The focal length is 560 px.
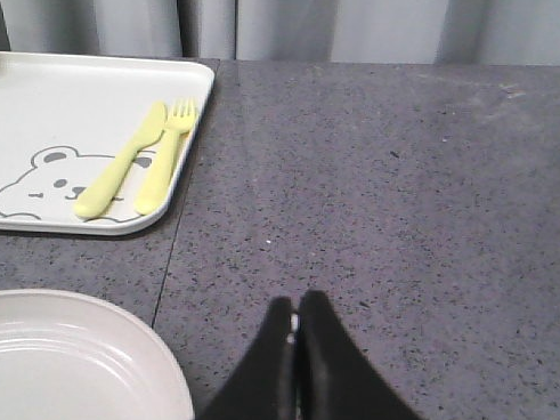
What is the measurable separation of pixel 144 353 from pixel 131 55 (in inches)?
17.21

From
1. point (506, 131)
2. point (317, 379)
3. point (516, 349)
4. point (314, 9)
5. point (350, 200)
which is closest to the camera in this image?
point (317, 379)

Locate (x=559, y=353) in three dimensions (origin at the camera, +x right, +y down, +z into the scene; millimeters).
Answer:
(156, 80, 317)

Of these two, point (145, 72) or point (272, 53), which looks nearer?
point (145, 72)

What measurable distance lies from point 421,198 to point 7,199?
305 mm

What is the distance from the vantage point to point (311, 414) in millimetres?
83

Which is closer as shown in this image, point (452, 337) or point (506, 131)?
point (452, 337)

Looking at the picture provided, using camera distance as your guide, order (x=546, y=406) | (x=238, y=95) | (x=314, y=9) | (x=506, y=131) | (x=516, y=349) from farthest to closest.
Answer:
(x=314, y=9), (x=238, y=95), (x=506, y=131), (x=516, y=349), (x=546, y=406)

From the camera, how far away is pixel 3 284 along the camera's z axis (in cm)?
35.4

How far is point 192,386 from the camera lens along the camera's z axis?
11.82 inches

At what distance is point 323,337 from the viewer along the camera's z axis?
0.307 feet

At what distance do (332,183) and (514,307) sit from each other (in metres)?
0.163

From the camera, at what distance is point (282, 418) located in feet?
0.241

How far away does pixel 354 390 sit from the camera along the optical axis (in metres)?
0.078

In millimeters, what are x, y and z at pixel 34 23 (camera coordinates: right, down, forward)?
(-266, -202, 612)

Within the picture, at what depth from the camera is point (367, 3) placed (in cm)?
61.3

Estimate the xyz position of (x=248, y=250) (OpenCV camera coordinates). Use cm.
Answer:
(-2.1, 2.7, 38.0)

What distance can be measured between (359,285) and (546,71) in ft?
1.355

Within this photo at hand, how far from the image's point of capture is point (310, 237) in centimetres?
39.0

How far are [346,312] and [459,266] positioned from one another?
0.088 meters

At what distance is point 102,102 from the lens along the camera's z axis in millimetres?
530

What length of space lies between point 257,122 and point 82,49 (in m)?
0.278

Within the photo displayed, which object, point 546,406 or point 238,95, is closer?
point 546,406
